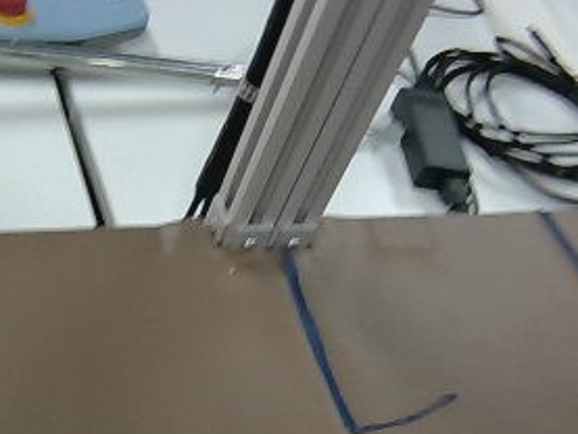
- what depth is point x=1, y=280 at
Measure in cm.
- 57.5 cm
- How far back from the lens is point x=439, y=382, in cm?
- 64.3 cm
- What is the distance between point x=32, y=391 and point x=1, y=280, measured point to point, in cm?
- 8.4 cm
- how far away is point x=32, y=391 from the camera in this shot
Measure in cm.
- 52.4 cm
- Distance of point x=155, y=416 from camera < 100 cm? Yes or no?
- yes
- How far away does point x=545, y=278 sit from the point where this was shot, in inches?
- 30.4 in
